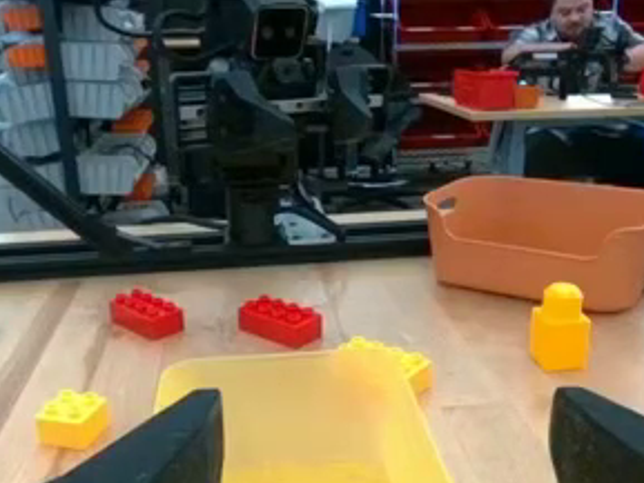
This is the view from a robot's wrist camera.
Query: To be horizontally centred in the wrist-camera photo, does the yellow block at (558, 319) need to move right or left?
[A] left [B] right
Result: [A]
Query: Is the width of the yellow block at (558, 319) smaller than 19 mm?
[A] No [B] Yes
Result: [A]
